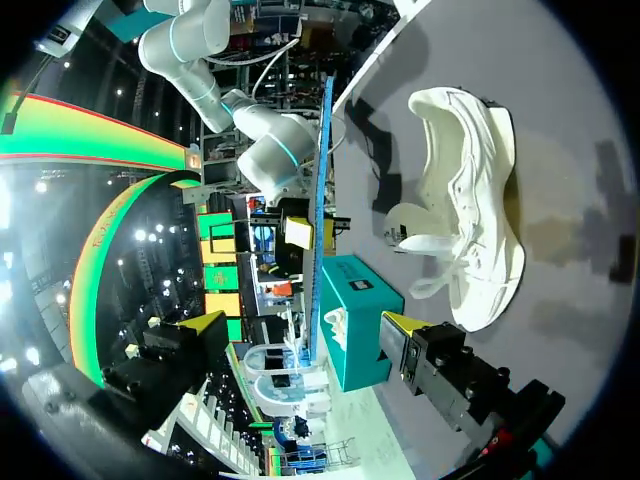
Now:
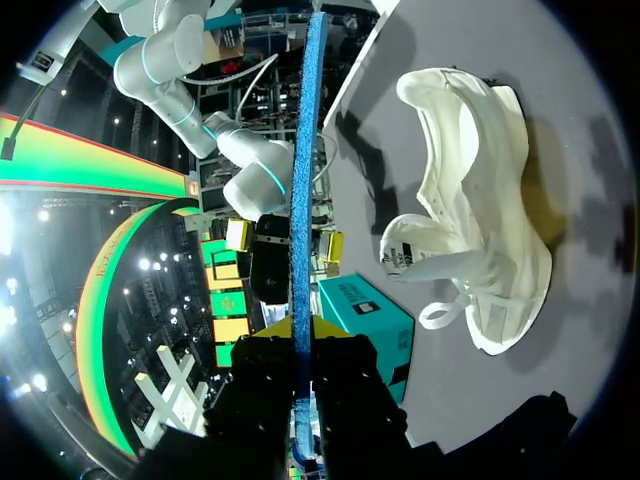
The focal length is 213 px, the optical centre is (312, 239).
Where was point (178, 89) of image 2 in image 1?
[201, 67]
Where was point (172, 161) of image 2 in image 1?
[173, 133]
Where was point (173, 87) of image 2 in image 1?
[196, 65]
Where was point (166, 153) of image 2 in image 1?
[167, 125]
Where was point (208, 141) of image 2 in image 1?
[225, 117]
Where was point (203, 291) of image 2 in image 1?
[197, 264]
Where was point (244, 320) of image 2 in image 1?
[235, 295]
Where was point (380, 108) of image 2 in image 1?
[390, 104]
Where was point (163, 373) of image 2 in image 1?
hidden
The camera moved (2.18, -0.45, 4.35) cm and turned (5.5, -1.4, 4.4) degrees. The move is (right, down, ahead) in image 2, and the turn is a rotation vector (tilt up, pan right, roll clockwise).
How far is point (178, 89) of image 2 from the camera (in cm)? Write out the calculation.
In image 1: (201, 67)
Lens distortion: too large to triangulate
Depth by eye ≈ 31.4 cm
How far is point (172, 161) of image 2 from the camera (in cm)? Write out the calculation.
In image 1: (173, 133)
Lens distortion: too large to triangulate
Depth by eye ≈ 522.7 cm
